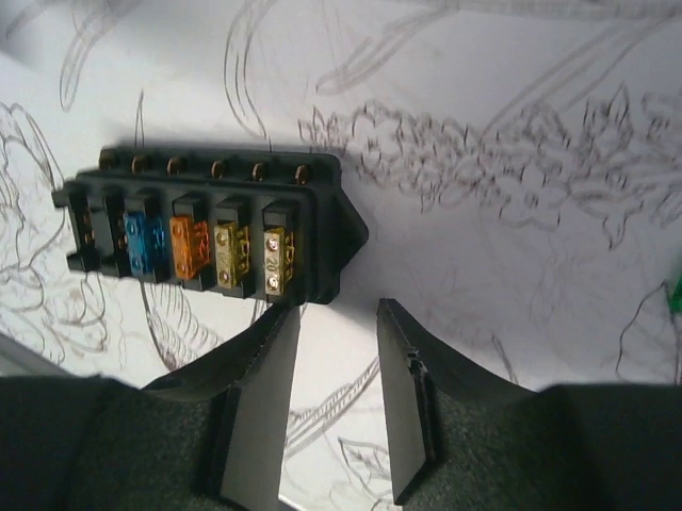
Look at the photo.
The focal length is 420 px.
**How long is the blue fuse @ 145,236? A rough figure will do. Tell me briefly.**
Maybe 0.02 m.

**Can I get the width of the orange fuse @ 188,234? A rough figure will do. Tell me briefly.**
It's about 0.01 m across.

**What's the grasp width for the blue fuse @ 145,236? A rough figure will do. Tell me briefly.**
My estimate is 0.01 m.

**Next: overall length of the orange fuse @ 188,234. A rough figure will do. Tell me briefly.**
About 0.02 m.

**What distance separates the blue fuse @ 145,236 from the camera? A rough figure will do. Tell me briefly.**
0.13 m.

